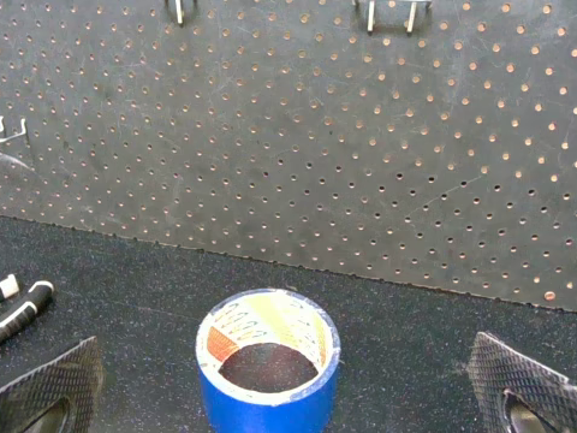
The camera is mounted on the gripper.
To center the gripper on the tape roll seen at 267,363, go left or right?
Left
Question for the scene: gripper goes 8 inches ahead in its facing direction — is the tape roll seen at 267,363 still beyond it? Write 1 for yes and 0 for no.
0
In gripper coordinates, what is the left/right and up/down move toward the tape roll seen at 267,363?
Left by 0.7 inches, down by 6.1 inches
